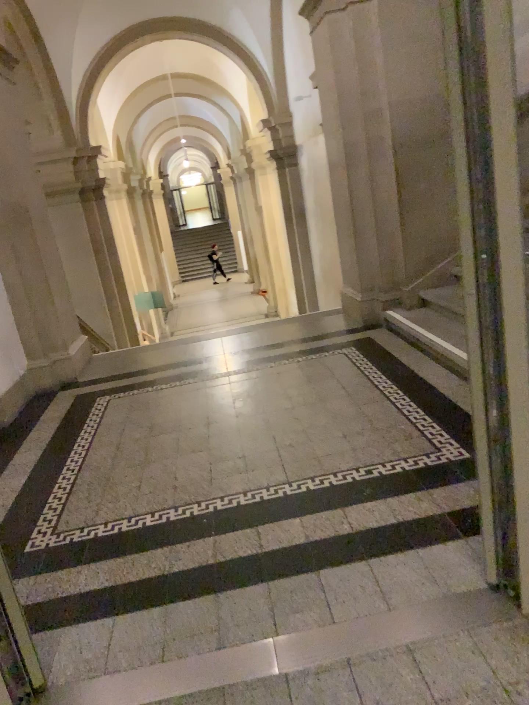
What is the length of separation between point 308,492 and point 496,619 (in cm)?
113

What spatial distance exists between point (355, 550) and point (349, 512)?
290 millimetres

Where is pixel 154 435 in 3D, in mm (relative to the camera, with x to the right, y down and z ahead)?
(-731, 607, 3932)

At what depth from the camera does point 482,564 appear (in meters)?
2.08

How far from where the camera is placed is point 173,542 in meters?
2.67

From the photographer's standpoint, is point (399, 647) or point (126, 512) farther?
point (126, 512)

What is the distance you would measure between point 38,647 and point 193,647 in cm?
59

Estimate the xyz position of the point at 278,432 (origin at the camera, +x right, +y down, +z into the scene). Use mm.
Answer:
(94, 546, 3646)

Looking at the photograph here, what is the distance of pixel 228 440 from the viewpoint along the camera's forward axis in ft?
12.0

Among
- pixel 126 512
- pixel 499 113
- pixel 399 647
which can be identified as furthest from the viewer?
pixel 126 512

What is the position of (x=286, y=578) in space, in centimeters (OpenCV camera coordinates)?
(9, 91, 229)

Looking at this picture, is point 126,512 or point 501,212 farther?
point 126,512

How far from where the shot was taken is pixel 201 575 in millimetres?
2398

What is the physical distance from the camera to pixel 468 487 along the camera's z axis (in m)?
2.68

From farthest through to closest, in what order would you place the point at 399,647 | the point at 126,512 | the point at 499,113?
the point at 126,512 > the point at 399,647 > the point at 499,113

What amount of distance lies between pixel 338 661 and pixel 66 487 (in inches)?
81.1

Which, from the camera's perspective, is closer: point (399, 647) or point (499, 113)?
point (499, 113)

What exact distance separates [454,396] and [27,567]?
2.58m

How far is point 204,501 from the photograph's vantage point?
2982 millimetres

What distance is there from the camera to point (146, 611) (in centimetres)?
224

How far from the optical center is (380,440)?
10.9 feet

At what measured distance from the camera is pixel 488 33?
5.07ft

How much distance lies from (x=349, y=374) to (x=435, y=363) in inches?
24.9
